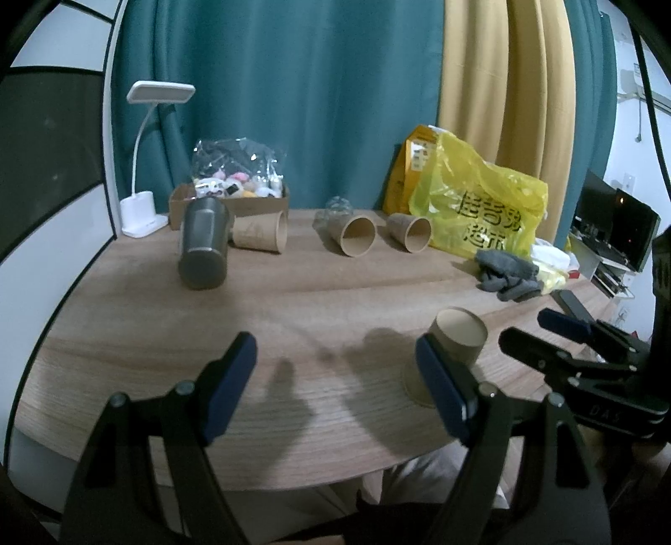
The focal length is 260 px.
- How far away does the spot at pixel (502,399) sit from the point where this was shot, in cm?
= 6.5
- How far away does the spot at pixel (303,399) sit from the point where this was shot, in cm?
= 22.0
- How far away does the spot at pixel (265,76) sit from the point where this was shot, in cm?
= 44.4
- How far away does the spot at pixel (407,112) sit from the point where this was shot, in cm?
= 56.9
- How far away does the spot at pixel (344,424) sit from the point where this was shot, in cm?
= 20.2
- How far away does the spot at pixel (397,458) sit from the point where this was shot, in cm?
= 17.5
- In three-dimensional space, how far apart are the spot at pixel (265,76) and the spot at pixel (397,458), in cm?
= 69.1
